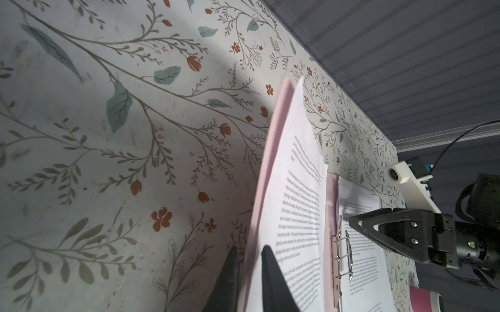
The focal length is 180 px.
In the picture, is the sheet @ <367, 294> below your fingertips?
Yes.
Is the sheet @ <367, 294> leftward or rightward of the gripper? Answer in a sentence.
To line up with the sheet @ <367, 294>, the gripper must shift right.
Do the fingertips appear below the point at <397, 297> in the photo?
No.
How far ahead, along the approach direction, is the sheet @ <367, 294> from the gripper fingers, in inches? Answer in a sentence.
Along the gripper's pointing direction, the sheet @ <367, 294> lies ahead of the fingertips by 4.6 in.
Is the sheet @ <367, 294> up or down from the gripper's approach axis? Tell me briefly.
Move the gripper down.
